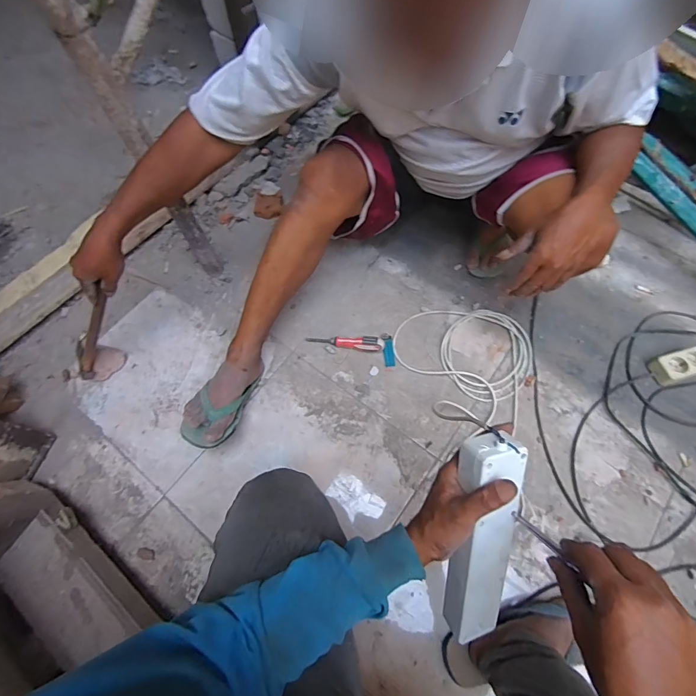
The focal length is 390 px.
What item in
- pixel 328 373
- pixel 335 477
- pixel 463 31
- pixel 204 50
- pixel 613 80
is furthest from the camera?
pixel 204 50

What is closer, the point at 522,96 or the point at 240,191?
the point at 522,96

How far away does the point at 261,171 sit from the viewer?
112.3 cm

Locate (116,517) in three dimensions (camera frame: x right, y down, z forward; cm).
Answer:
(-46.2, 33.8, 78.3)

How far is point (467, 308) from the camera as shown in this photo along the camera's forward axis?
0.941 m

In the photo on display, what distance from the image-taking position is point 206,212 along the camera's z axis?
42.16 inches

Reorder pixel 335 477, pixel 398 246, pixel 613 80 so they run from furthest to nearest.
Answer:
pixel 398 246, pixel 335 477, pixel 613 80

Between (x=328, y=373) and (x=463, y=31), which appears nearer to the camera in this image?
(x=463, y=31)

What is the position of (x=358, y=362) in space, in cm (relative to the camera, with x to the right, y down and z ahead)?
(2.5, 3.4, 89.0)

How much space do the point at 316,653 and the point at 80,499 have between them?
0.659 meters

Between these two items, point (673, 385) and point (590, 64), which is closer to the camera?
point (590, 64)

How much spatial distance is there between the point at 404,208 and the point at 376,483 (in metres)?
0.666

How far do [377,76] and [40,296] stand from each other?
0.893m

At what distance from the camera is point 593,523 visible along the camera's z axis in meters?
0.750

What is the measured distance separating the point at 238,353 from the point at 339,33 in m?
0.550

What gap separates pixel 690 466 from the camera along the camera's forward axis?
780 mm

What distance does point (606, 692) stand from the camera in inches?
10.71

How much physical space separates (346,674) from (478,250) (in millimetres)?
870

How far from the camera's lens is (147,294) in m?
0.998

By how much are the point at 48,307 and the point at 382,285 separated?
812 mm

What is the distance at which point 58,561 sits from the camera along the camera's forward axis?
2.204ft

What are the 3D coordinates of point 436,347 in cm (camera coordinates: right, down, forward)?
(20.5, -0.2, 90.0)

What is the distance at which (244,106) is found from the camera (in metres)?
0.582
